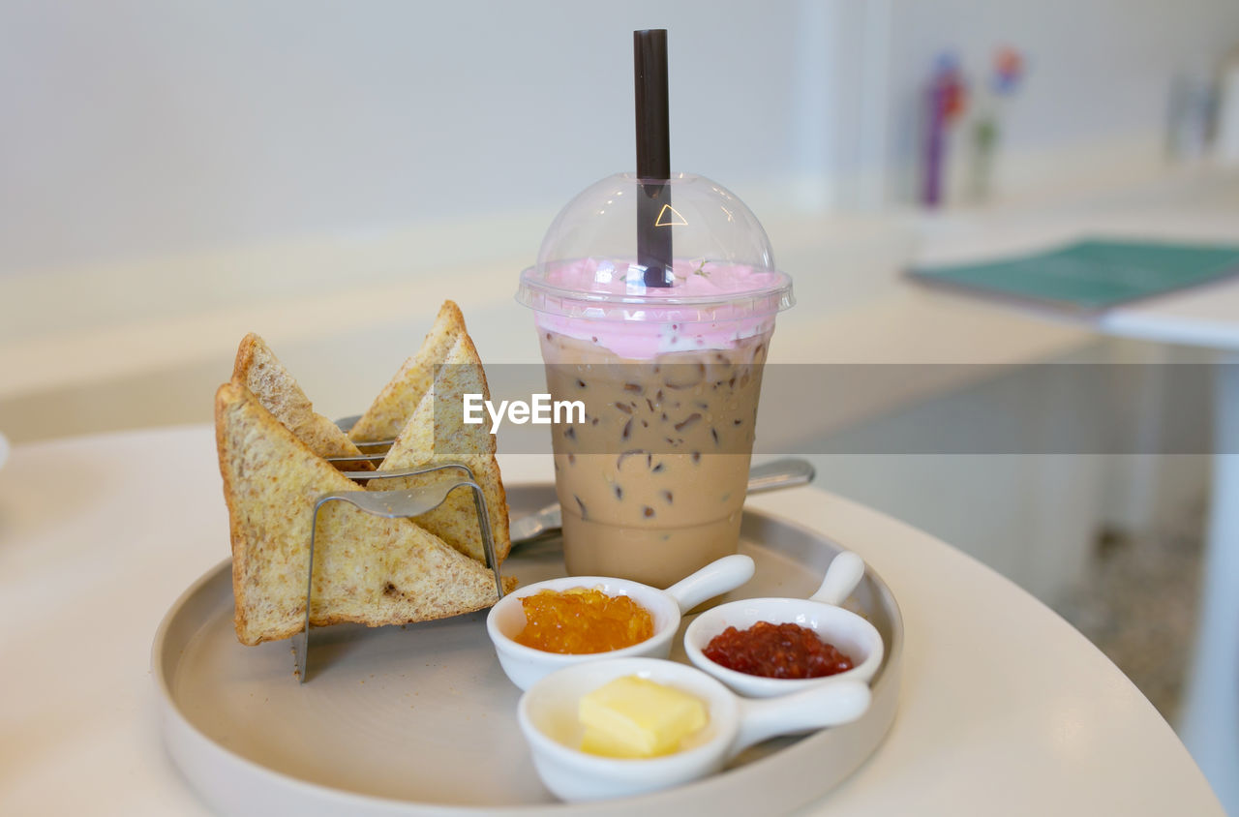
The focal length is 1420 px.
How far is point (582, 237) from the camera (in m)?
0.564
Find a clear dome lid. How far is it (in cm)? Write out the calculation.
Pixel: (653, 253)
Opposite edges: (539, 253), (772, 256)
Size in pixels = √((772 − 539)² + (256 − 253)²) = 233 px
Actual size ≈ 8.9 cm
Depth = focal length × actual size ÷ size in pixels = 1420 × 8.9 ÷ 233 = 54.2 cm
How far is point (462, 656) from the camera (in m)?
0.504
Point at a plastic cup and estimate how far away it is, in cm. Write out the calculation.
Pixel: (654, 371)
Opposite edges: (647, 583), (662, 181)
Size in pixels = √((662 − 647)² + (583 − 181)²) = 402 px
Actual size ≈ 15.2 cm
Depth = focal length × actual size ÷ size in pixels = 1420 × 15.2 ÷ 402 = 53.7 cm
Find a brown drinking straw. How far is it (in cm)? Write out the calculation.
Pixel: (651, 155)
Opposite edges: (649, 31), (654, 284)
Size in pixels = √((654 − 649)² + (284 − 31)²) = 253 px
Actual size ≈ 9.4 cm
Depth = focal length × actual size ÷ size in pixels = 1420 × 9.4 ÷ 253 = 52.8 cm
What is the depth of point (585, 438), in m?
0.539
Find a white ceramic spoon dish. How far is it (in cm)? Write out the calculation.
Pixel: (698, 750)
Opposite edges: (527, 738), (868, 703)
Size in pixels = √((868 − 527)² + (738 − 703)²) = 343 px
Actual size ≈ 10.4 cm
Depth = focal length × actual size ÷ size in pixels = 1420 × 10.4 ÷ 343 = 43.1 cm
